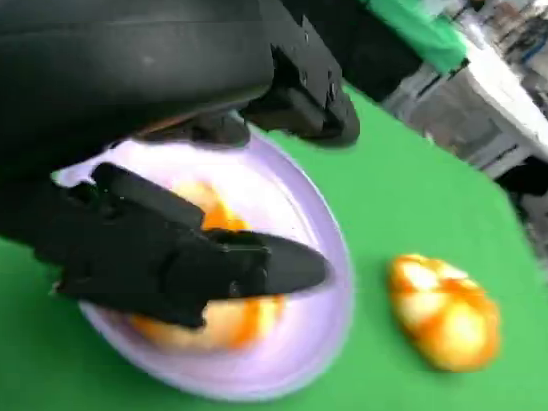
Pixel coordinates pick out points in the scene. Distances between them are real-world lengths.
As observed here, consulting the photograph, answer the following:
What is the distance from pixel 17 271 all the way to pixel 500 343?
42.1cm

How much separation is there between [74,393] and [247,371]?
0.08 meters

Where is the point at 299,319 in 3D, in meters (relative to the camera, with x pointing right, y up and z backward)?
(0.016, -0.073, -0.254)

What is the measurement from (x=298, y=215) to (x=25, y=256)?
18.2 centimetres

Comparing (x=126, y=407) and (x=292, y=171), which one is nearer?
(x=126, y=407)

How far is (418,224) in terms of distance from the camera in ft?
1.44

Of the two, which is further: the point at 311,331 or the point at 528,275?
the point at 528,275

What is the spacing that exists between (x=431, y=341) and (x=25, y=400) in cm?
26.0

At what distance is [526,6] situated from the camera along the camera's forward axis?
99.8 cm

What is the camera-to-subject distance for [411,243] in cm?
40.7

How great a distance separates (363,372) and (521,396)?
0.658 feet

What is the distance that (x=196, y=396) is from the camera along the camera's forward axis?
0.20 metres

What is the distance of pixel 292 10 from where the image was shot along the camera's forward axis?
76.1cm

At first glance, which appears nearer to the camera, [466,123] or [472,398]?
[472,398]

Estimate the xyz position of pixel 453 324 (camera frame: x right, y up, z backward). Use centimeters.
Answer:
(13.6, -9.0, -29.5)

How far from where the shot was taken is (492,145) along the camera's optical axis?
1071 millimetres

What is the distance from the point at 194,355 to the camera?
19.8 centimetres

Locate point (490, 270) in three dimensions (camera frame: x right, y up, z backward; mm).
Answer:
(264, -80, -474)

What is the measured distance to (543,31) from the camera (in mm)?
3775

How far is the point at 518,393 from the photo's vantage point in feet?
1.19

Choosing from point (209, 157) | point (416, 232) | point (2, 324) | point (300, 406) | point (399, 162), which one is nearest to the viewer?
point (2, 324)

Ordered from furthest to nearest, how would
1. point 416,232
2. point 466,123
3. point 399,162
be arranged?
point 466,123
point 399,162
point 416,232

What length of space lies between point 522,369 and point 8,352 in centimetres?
43.5
